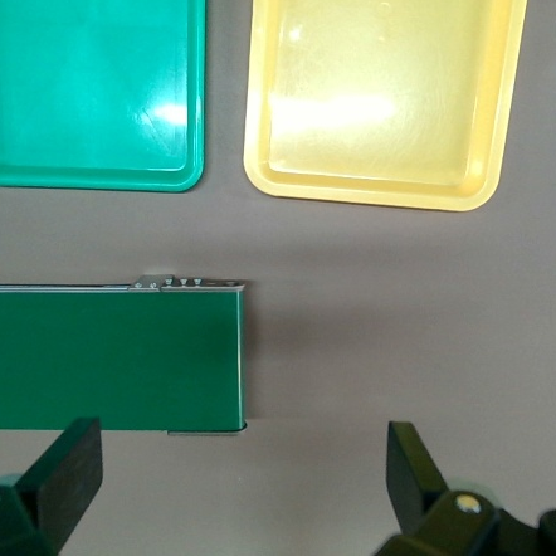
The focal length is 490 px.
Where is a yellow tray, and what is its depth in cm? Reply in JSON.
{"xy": [384, 78], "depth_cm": 51.1}
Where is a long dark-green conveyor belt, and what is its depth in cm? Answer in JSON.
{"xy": [52, 355], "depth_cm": 49.2}
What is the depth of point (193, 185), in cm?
51.4
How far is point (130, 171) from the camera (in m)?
0.524
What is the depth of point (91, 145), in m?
0.525
